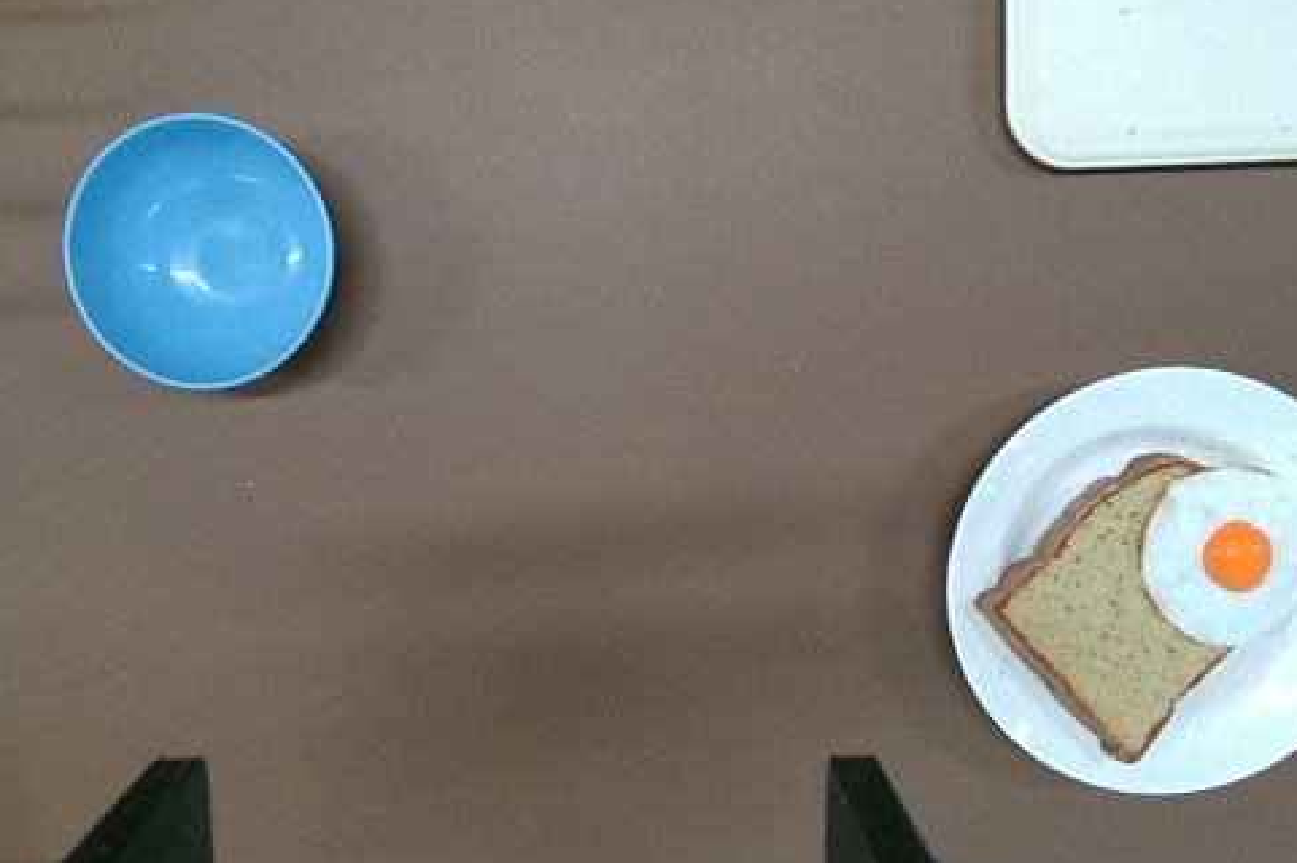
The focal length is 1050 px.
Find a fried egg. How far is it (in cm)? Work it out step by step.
Position in the image: (1230, 535)
Opposite edges: (1211, 644), (1241, 468)
Apparent span = √((1241 - 1211)² + (644 - 468)²) = 179 px
Actual span ≈ 9.0 cm
Depth = focal length · actual span / apparent span = 1050 · 9.0 / 179 = 52.8 cm
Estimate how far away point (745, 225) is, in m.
0.546
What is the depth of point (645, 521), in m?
0.562
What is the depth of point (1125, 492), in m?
0.529
